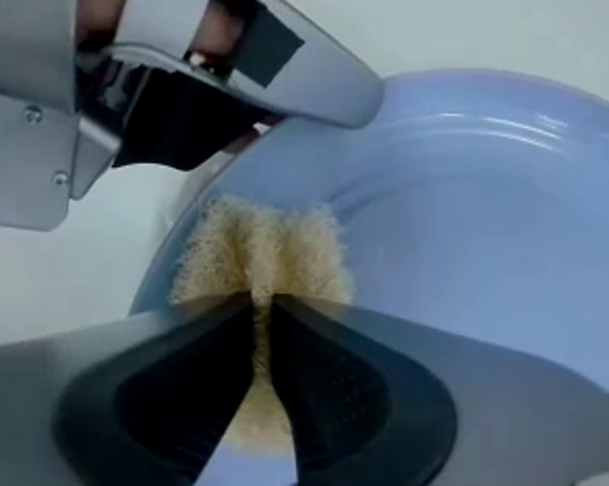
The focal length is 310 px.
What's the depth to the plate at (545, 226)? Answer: 127 millimetres
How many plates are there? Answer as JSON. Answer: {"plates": 1}
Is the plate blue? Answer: Yes, it's light blue.
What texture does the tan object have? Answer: It has a rough, fibrous texture like a loofah.
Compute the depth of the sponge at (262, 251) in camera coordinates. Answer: 110 millimetres
